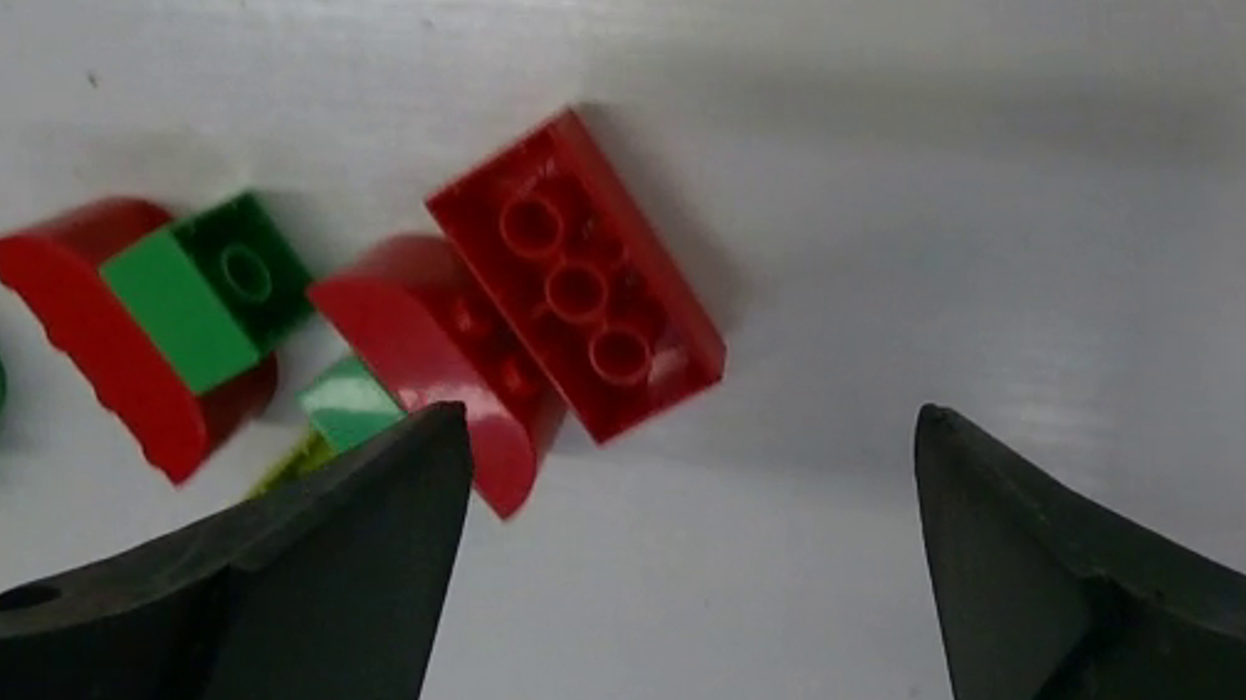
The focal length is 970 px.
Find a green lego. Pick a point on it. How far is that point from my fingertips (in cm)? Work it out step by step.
Where the fingertips would meet: pixel (688, 429), depth ≈ 14.9 cm
Green lego: pixel (213, 285), depth ≈ 19.4 cm
Forward = object depth - fingertip depth = 19.4 - 14.9 = 4.5 cm
Right of the fingertips ≈ -9.8 cm
Down from the fingertips ≈ -2.3 cm
Straight-line distance = sqrt(forward^2 + right^2 + down^2) = sqrt(4.5^2 + (-9.8)^2 + (-2.3)^2) = 11.0 cm
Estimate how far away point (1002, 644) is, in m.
0.102
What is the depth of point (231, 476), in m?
0.244
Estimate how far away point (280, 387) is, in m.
0.234
